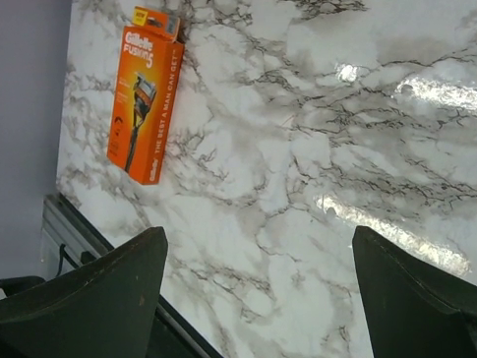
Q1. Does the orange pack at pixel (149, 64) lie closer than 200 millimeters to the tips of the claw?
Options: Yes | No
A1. No

